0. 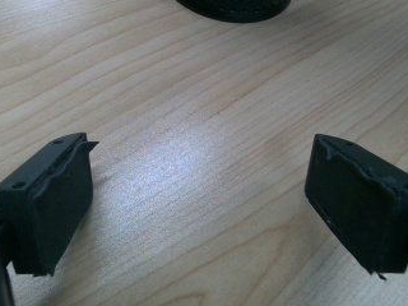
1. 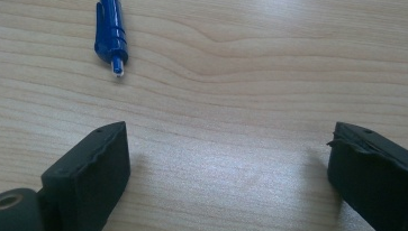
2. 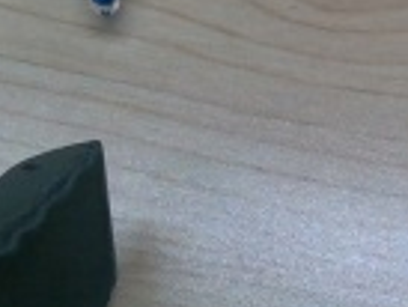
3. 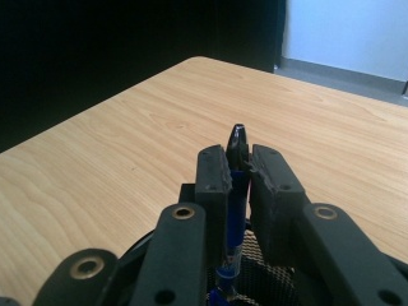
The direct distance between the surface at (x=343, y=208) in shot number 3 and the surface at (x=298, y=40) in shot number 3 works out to 68 inches.
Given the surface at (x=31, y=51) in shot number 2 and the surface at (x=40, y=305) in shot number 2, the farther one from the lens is the surface at (x=31, y=51) in shot number 2.
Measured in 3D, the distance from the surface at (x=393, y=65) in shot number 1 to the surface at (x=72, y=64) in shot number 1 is 7 inches.
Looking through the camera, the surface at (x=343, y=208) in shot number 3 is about 10 inches away.
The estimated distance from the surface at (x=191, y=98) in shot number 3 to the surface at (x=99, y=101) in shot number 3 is 36 inches.
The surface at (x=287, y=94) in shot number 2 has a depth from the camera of 5 inches.
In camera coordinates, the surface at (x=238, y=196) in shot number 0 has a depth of 4 inches.
